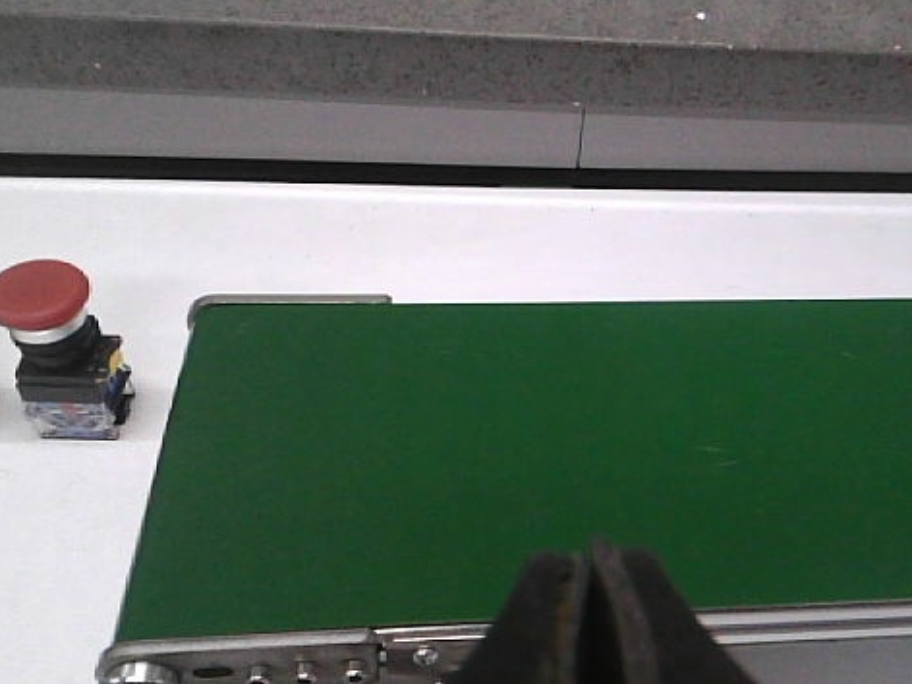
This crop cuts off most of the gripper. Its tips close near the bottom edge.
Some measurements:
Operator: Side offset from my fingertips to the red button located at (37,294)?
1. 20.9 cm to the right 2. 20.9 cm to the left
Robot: 2.
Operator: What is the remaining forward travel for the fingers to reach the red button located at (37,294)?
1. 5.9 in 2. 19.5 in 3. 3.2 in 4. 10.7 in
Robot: 4.
